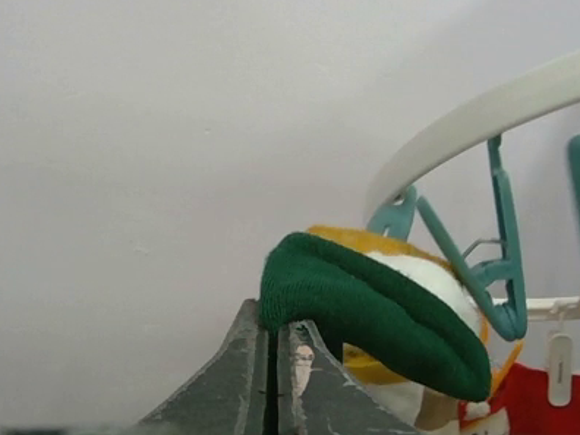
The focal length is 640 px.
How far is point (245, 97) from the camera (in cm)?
42.5
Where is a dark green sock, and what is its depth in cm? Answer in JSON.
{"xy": [327, 284], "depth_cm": 13.9}
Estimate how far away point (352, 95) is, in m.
0.481
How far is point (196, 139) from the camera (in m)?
0.406
